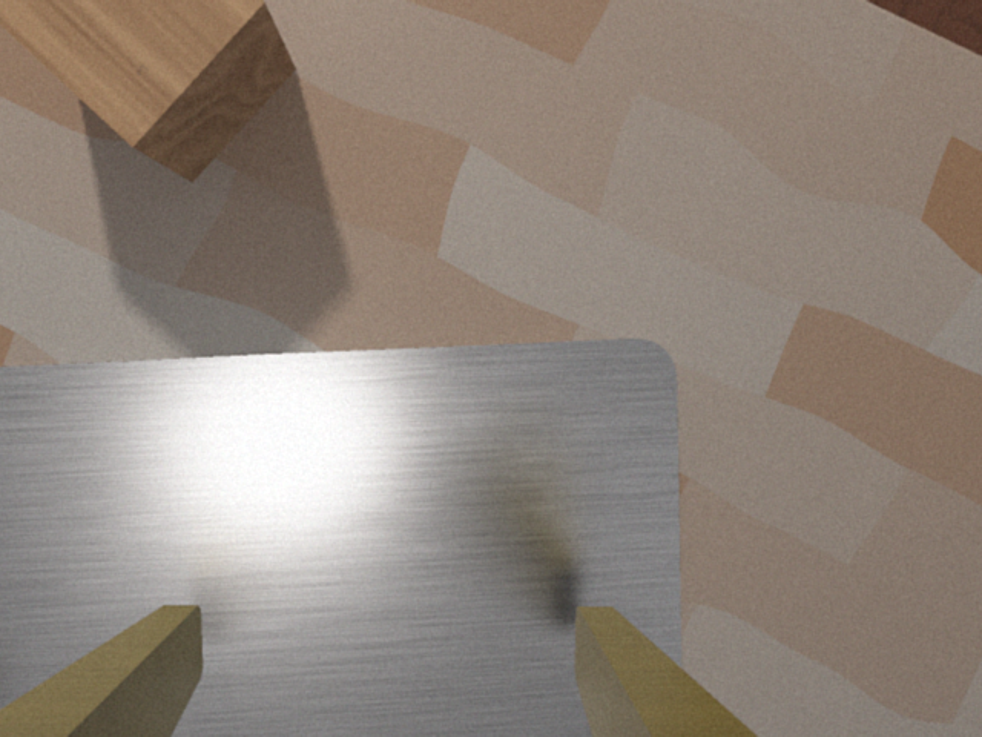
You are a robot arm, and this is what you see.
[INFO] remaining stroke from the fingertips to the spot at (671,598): 11 mm.
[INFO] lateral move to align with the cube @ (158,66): Left 34 mm.
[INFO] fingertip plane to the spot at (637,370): 13 mm.
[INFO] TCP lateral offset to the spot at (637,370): Right 52 mm.
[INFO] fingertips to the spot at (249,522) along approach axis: 8 mm.
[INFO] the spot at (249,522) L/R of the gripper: Left.
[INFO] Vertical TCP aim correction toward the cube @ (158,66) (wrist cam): Up.
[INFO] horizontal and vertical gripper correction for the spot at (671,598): Right 60 mm and up 3 mm.
